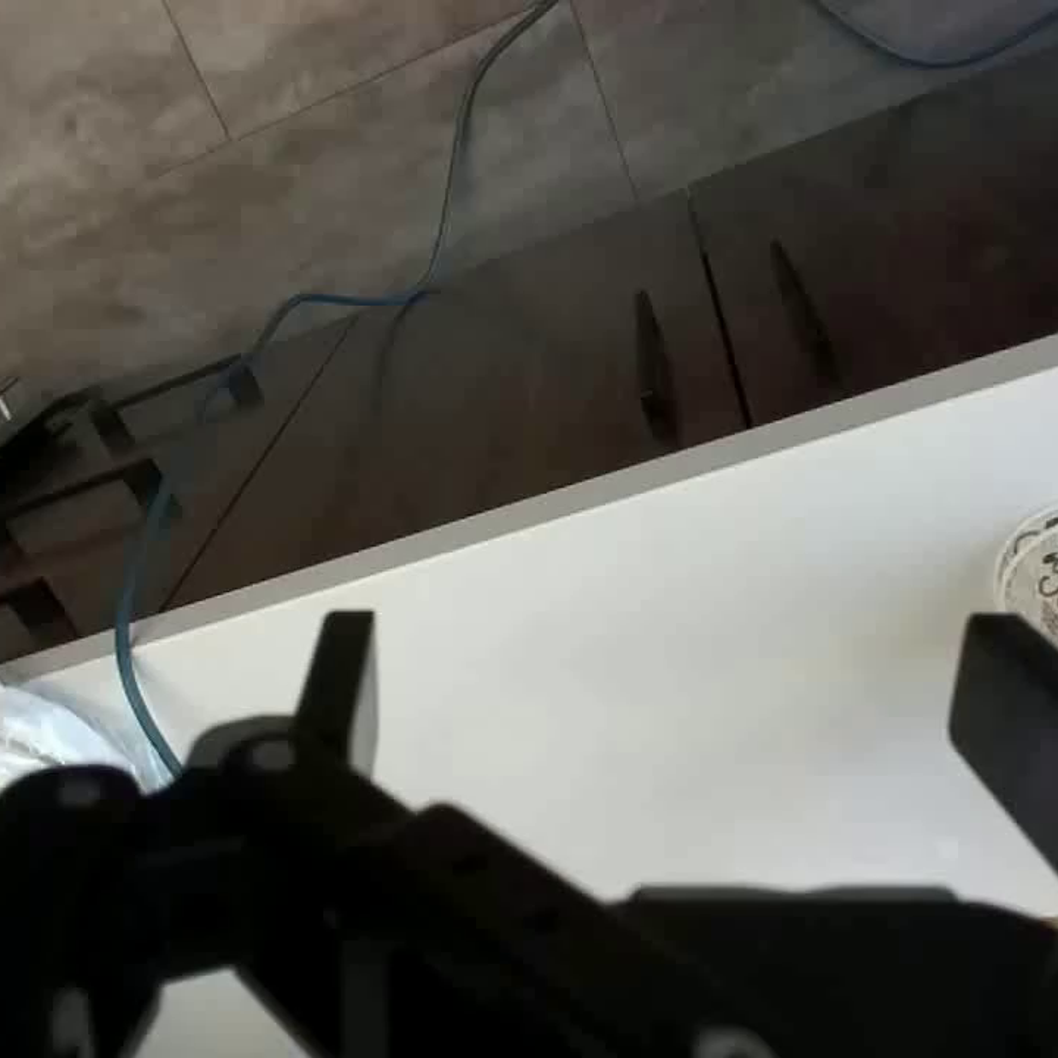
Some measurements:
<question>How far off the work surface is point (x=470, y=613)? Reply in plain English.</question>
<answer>Measured up from the work surface, point (x=470, y=613) is at 0.0 cm.</answer>
